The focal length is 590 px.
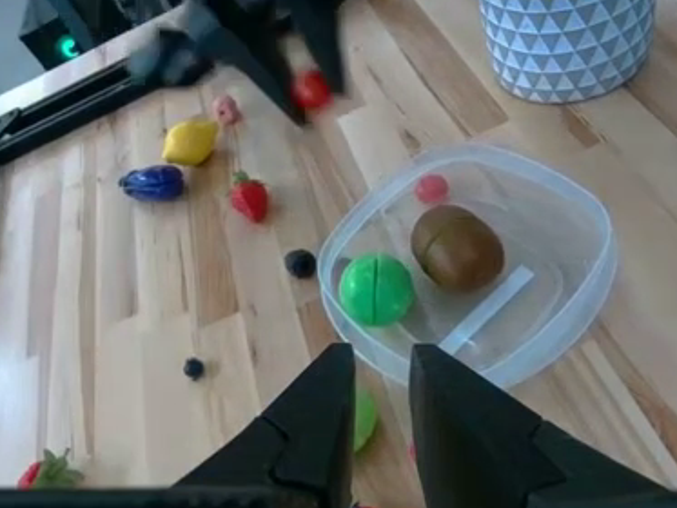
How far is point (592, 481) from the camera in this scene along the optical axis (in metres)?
0.059

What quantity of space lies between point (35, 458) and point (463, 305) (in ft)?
1.125

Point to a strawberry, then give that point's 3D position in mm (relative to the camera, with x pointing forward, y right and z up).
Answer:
(247, 200), at (506, -78, 45)

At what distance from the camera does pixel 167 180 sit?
564mm

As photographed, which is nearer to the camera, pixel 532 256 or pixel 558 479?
pixel 558 479

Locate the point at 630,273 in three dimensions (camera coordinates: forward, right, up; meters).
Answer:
(0.375, 0.188, -0.012)

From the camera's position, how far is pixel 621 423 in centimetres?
32.3

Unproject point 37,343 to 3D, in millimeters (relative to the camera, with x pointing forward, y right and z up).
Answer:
(519, -268, -80)

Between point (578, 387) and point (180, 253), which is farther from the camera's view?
point (180, 253)

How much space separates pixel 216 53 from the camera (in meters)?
0.339

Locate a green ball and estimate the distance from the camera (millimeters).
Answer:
(376, 289), 374 millimeters

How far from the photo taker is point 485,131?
49.4 cm

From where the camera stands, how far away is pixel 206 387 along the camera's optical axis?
43.1 centimetres

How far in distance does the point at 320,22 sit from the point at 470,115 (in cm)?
22.1

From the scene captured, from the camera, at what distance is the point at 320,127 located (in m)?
0.569

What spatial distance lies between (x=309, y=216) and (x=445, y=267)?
157mm

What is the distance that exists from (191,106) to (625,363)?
0.521 m

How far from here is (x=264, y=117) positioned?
1.999 ft

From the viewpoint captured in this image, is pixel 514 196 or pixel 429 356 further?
pixel 514 196
